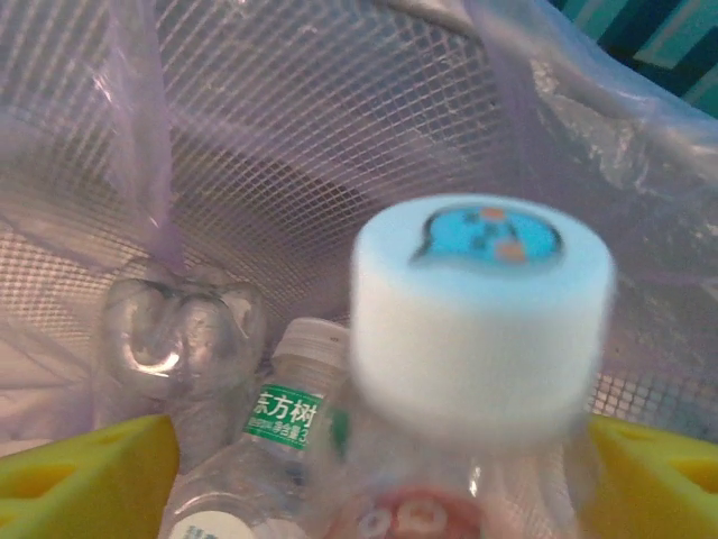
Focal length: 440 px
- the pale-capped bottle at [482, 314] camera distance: 7 cm
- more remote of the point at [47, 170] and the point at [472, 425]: The point at [47, 170]
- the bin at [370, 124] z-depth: 12 cm
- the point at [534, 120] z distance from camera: 9 cm
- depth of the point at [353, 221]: 15 cm
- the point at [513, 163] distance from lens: 11 cm
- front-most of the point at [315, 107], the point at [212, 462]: The point at [315, 107]
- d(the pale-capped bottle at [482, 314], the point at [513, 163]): 5 cm
